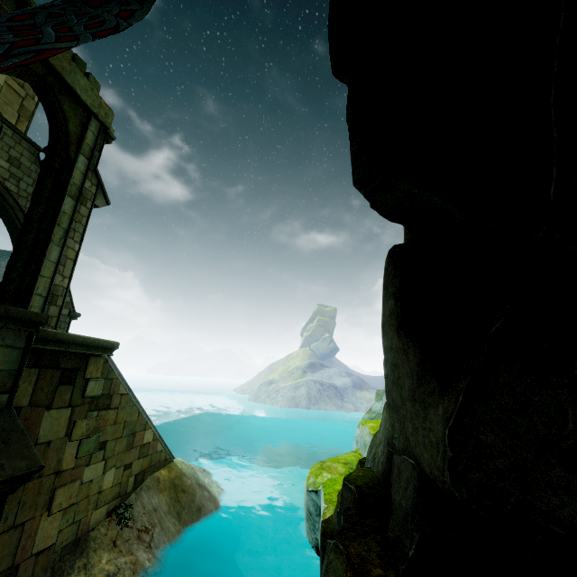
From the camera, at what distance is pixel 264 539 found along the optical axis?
30.7ft

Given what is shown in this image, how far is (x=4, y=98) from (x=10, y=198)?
11.4 feet

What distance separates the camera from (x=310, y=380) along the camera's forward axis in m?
49.5

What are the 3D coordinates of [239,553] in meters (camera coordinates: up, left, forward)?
(-7.85, 1.46, 8.56)

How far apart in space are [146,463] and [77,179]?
8824mm

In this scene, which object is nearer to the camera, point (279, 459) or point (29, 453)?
point (29, 453)

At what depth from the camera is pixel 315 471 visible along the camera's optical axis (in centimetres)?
665

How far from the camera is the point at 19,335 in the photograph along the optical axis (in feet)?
14.8

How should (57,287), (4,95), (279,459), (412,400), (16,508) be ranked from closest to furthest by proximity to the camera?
(412,400)
(16,508)
(57,287)
(4,95)
(279,459)

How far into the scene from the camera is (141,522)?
25.3 feet

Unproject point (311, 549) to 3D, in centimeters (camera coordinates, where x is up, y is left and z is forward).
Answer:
(-815, -72, 901)

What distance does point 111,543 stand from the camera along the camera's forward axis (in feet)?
22.4

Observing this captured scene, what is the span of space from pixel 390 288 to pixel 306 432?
1602 inches

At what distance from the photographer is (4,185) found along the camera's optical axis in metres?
10.3

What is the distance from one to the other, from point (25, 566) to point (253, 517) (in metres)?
7.17

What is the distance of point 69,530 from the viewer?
6.18 meters

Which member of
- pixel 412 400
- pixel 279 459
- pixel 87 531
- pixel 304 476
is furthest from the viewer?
pixel 279 459

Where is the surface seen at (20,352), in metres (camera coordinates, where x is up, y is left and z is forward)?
(-1.00, 4.21, 4.52)

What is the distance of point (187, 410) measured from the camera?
69438 mm

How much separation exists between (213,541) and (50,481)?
565cm

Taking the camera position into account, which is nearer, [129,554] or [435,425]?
[435,425]

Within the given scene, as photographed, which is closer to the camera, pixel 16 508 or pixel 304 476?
pixel 16 508

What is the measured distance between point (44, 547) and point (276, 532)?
6.90m
